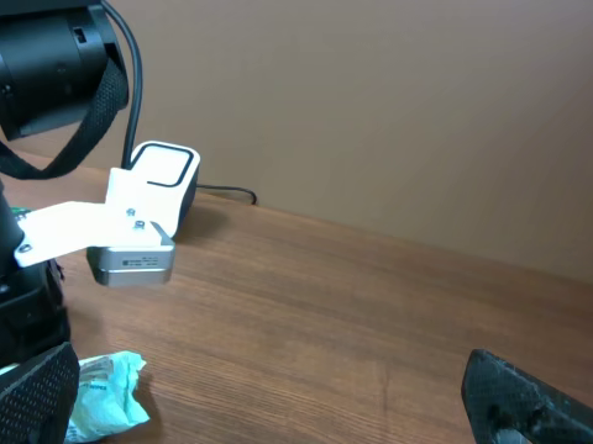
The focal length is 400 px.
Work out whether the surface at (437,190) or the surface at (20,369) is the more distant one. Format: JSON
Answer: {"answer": "surface at (437,190)"}
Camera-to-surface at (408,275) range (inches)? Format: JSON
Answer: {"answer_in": 21.1}
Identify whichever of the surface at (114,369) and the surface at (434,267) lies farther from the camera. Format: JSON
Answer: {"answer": "surface at (434,267)"}
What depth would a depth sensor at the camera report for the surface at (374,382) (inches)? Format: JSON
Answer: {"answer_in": 13.8}
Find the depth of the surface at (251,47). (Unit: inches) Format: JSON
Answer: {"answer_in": 21.6}
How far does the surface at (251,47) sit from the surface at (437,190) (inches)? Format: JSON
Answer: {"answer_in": 13.2}
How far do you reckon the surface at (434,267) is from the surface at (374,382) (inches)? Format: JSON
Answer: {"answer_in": 10.4}
